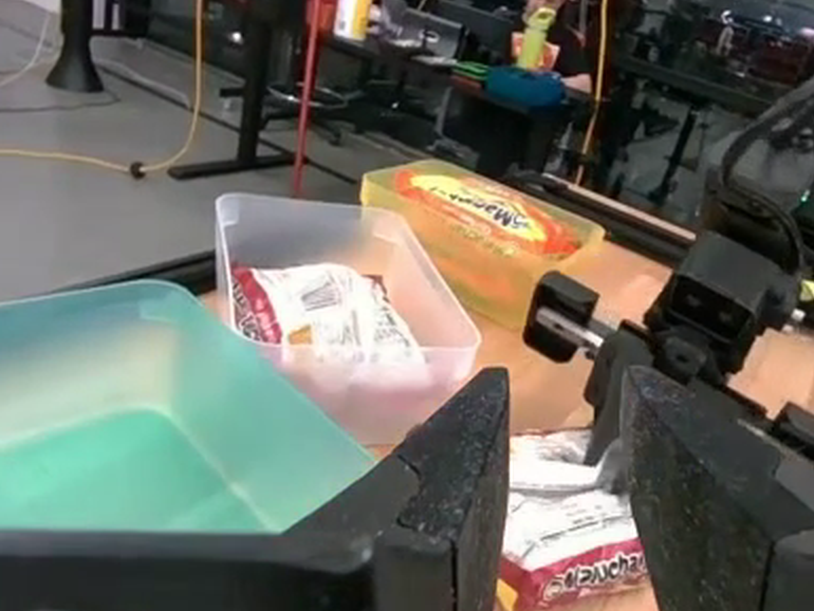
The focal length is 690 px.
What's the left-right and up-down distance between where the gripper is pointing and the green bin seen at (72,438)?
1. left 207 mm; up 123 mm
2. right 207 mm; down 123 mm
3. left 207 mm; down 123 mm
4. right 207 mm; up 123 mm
3.
